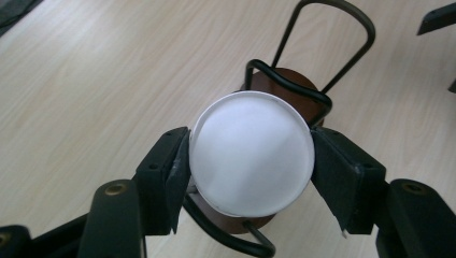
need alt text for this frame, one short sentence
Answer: Black gripper jaws close around a white round object above a dark wire frame on a pale wood-grain surface.
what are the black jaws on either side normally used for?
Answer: picking up and holding objects
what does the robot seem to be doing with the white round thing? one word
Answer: Grasping
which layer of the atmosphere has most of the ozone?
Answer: the stratosphere
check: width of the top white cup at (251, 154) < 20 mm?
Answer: no
